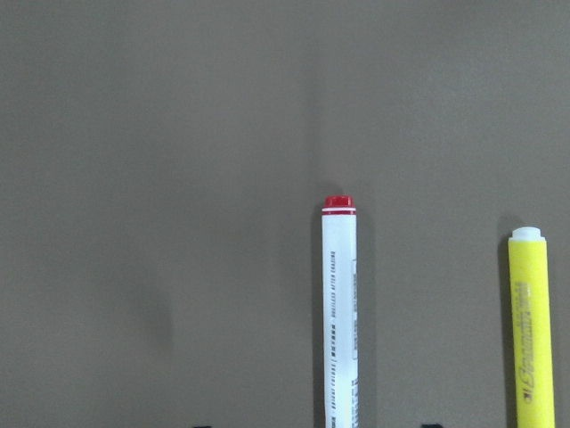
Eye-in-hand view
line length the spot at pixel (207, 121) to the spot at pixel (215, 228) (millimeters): 48
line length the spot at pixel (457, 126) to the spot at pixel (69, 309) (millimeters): 191
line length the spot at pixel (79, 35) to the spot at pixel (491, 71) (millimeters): 185
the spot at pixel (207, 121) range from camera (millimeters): 184
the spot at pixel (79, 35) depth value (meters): 0.185
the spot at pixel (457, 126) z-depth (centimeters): 18.4
